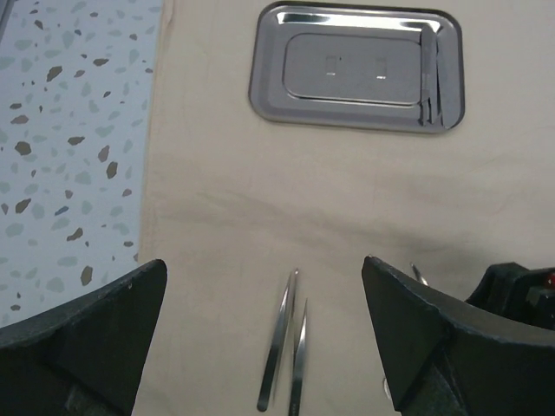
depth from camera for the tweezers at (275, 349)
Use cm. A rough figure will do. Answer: The tweezers at (275, 349) sits about 32 cm away.
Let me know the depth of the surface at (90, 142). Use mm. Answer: About 390 mm.
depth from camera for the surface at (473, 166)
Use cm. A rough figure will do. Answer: It's 37 cm away.
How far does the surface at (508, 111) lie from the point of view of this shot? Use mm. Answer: That's 385 mm.
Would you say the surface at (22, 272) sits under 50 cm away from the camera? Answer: yes
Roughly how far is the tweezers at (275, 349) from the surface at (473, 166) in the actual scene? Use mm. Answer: Straight line: 287 mm.
